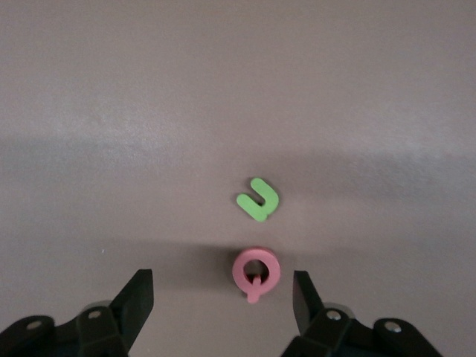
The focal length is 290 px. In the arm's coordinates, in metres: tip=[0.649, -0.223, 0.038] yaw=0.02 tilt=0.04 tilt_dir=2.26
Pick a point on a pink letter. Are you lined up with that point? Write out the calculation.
Pink letter: at (256, 272)
Going straight down, the gripper lands at: (227, 265)
Gap right in the image ≈ 0.021 m
Gap up in the image ≈ -0.005 m
Image right, in the arm's axes = (cos(yaw), sin(yaw)) = (cos(0.02), sin(0.02)) = (1.000, 0.020)
Image up, in the arm's axes = (-sin(yaw), cos(yaw)) = (-0.020, 1.000)
Move = gap right · image right + gap up · image up = 0.021 · (1.000, 0.020) + (-0.005) · (-0.020, 1.000) = (0.021, -0.005) m
New position = tip + move = (0.649, -0.223) + (0.021, -0.005) = (0.670, -0.228) m
Distance to move = √(0.021² + (-0.005)²) = 0.022 m
Lined up (within 0.02 m)? 0.022 ≥ 0.02, so no
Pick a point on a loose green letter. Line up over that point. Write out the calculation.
Loose green letter: at (271, 200)
Going straight down, the gripper lands at: (227, 265)
Gap right in the image ≈ 0.031 m
Gap up in the image ≈ 0.047 m
Image right, in the arm's axes = (cos(yaw), sin(yaw)) = (cos(0.02), sin(0.02)) = (1.000, 0.020)
Image up, in the arm's axes = (-sin(yaw), cos(yaw)) = (-0.020, 1.000)
Move = gap right · image right + gap up · image up = 0.031 · (1.000, 0.020) + 0.047 · (-0.020, 1.000) = (0.030, 0.048) m
New position = tip + move = (0.649, -0.223) + (0.030, 0.048) = (0.679, -0.175) m
Distance to move = √(0.030² + 0.048²) = 0.057 m
Lined up before moving (within 0.02 m)? 0.057 ≥ 0.02, so no
